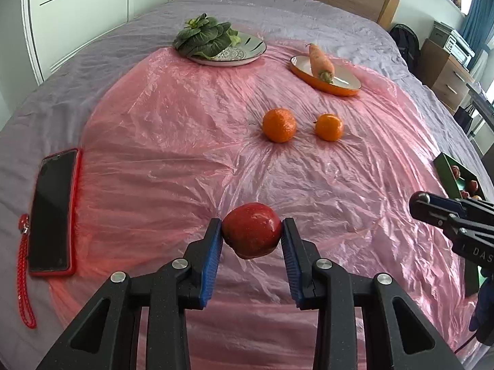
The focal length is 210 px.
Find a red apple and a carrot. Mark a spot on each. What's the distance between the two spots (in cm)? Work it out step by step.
Red apple: pixel (251, 228), depth ≈ 10.2 cm
Carrot: pixel (321, 65), depth ≈ 36.6 cm
Offset across the image ≈ 28.0 cm
Depth offset = 36.6 - 10.2 = 26.4 cm
Total distance = √(offset across the image² + depth offset²) = √(28.0² + 26.4²) = 38.5 cm
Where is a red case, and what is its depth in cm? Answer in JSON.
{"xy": [74, 195], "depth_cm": 16.8}
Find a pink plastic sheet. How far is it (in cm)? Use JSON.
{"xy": [176, 150], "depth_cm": 21.2}
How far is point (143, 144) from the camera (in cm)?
20.8
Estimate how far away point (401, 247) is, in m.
0.184
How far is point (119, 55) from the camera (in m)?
0.333
